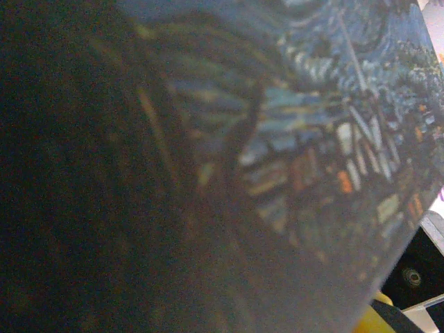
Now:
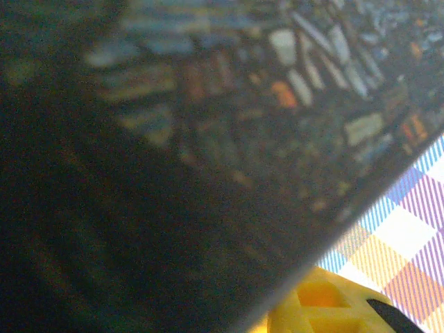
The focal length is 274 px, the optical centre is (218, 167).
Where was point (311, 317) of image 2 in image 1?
moved
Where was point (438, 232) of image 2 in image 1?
out of view
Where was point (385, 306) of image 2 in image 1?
on the gripper
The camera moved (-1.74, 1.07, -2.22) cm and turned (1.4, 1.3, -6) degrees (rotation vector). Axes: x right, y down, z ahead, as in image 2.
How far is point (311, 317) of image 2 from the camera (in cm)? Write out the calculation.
In image 1: it moved, so can't triangulate
Depth by eye ≈ 5.5 cm
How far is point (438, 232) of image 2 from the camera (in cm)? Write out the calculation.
In image 1: out of view, so can't triangulate
Depth by eye ≈ 57.7 cm
